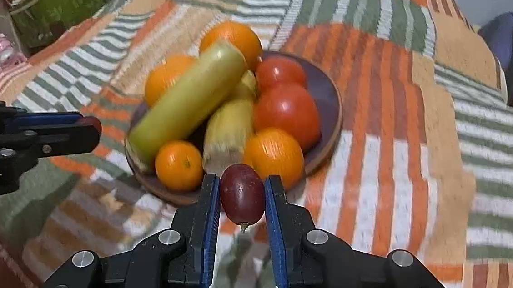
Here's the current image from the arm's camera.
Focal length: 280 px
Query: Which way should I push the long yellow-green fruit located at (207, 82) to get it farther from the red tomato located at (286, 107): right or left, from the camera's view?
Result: Left.
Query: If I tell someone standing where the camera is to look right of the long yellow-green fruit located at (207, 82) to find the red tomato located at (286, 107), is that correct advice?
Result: Yes.
